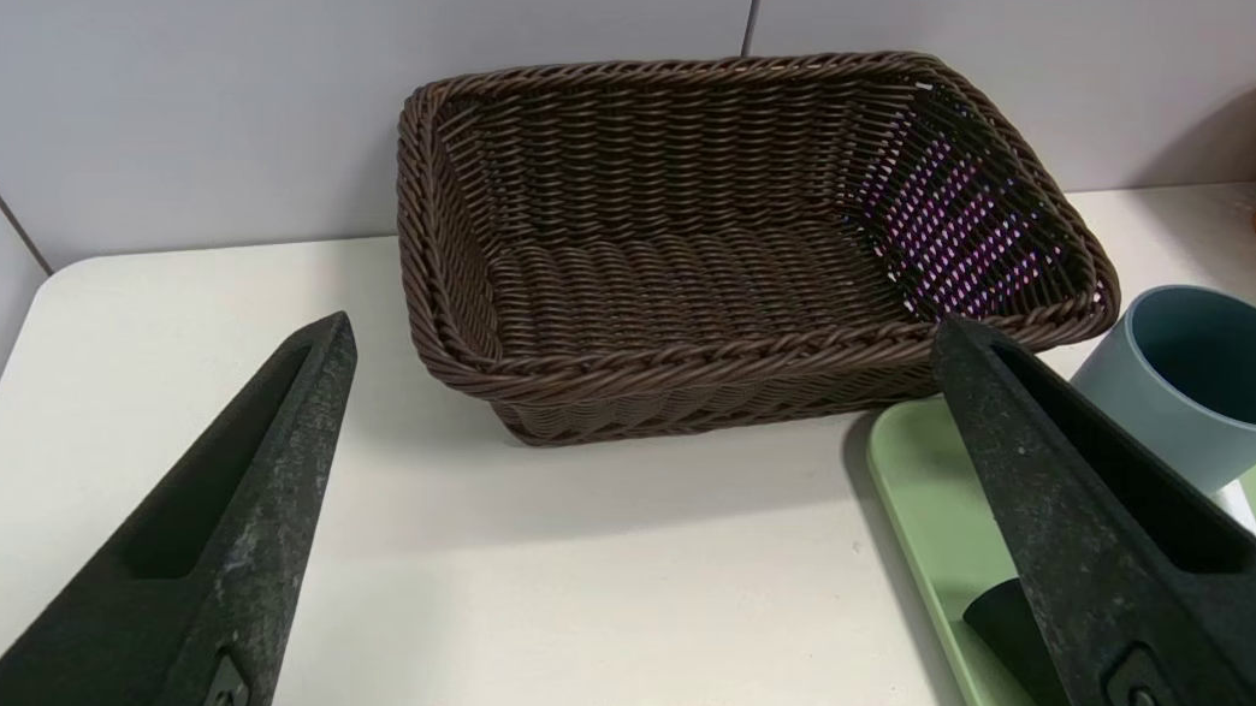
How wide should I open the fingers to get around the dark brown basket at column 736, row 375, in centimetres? I'd say 19.2 cm.
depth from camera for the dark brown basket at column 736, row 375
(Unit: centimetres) Close to 28.8 cm.
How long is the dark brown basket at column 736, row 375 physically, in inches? Best guess, 11.9 in.
